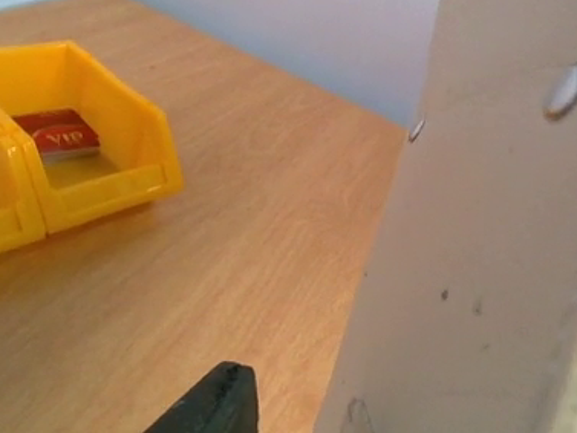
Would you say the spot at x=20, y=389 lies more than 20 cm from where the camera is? yep
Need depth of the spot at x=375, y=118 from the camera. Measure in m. 0.781 m
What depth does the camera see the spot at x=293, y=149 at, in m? 0.669 m
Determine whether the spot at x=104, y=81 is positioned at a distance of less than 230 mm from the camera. nope
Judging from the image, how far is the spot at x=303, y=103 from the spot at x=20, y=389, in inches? 19.4 in
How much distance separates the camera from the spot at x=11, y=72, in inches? 20.7 in
